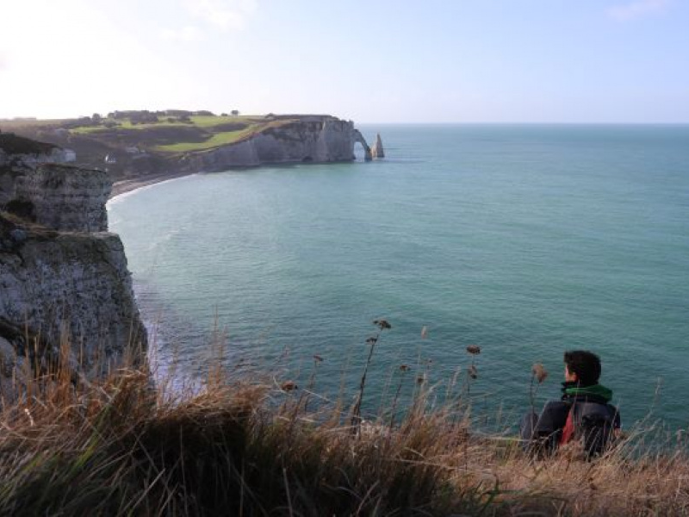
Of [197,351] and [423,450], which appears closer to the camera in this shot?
[423,450]

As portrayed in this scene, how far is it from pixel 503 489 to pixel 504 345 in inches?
1067

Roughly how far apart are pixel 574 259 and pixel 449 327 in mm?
21265

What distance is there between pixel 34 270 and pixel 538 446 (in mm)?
14402

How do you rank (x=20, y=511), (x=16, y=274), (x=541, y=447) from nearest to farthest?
(x=20, y=511), (x=541, y=447), (x=16, y=274)

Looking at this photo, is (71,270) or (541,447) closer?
(541,447)

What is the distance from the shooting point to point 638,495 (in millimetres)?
4021

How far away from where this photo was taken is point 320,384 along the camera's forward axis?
23.7m

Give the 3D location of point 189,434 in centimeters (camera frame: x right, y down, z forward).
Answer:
(-91, 103, 353)

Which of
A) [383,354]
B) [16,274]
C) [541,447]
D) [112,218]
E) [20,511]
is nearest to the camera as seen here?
[20,511]

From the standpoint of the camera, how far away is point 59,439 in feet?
10.3

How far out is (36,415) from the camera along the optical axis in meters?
3.49

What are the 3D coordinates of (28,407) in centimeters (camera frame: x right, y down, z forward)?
(-191, 91, 364)

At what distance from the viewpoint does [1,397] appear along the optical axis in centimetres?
369

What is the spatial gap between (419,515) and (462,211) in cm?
6985

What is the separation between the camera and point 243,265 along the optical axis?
46.8 meters

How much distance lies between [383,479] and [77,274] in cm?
1576

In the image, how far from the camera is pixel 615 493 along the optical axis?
3.93 m

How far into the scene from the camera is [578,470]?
459 cm

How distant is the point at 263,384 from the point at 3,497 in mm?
1579

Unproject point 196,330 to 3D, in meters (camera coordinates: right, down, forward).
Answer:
(-7.78, 3.79, 31.65)

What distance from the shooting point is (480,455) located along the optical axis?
4.54m

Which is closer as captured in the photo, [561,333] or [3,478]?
[3,478]
